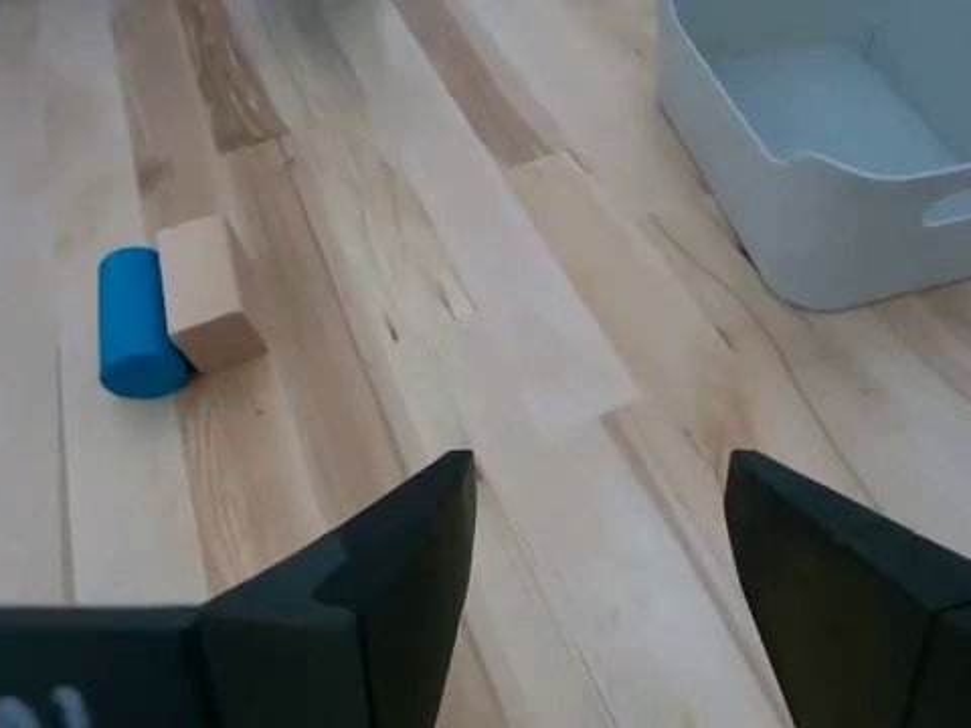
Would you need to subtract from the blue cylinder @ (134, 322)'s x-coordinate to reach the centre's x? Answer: no
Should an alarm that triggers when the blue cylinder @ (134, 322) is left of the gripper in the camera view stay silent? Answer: no
